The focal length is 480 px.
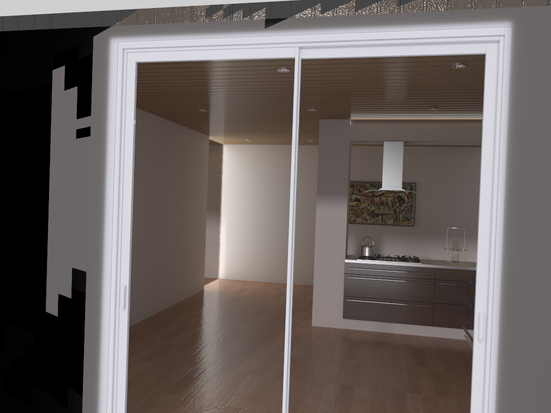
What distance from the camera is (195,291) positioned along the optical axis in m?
8.00

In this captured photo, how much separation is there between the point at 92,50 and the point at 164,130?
3.61 meters

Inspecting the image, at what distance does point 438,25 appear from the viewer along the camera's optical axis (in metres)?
2.60

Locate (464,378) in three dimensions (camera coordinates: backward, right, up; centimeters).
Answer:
(-453, 180, -164)

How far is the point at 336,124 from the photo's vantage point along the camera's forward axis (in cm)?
616

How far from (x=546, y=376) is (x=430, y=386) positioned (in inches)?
76.9

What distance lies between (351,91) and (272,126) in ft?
8.10

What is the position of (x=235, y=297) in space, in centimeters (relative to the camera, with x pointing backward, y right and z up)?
(-784, -65, -150)

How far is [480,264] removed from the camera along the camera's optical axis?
2620 millimetres

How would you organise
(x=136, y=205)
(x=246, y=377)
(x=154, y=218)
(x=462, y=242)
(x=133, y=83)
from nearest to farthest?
(x=133, y=83) < (x=246, y=377) < (x=136, y=205) < (x=154, y=218) < (x=462, y=242)

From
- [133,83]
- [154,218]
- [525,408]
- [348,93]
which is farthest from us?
[154,218]

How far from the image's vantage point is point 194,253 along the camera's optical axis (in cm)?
789

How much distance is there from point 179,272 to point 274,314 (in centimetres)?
165

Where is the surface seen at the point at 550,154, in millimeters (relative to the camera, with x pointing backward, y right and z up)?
(-2490, 1436, 274)

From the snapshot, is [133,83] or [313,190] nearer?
[133,83]

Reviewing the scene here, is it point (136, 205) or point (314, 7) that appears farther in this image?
point (136, 205)

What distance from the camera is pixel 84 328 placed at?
3.08 m

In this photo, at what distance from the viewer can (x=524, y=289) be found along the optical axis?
2.52 meters

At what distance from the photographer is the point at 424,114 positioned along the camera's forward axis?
5604 mm

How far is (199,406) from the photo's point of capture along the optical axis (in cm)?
373

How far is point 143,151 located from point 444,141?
3769 millimetres

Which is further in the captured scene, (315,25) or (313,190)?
(313,190)

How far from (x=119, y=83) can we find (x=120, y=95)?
79 mm
